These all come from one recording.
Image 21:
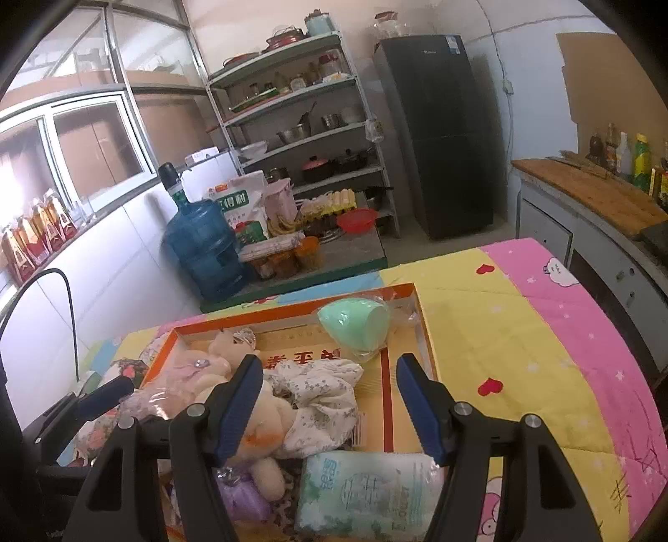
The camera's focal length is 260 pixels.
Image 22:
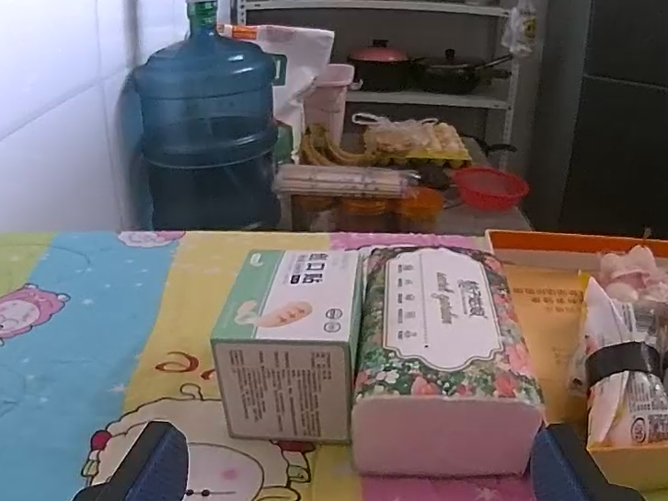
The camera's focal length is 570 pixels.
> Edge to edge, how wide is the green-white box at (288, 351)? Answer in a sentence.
The green-white box at (288, 351) is roughly 6.6 centimetres across.
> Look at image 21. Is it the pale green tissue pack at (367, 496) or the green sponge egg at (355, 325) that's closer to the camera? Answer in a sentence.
For the pale green tissue pack at (367, 496) versus the green sponge egg at (355, 325), closer to the camera is the pale green tissue pack.
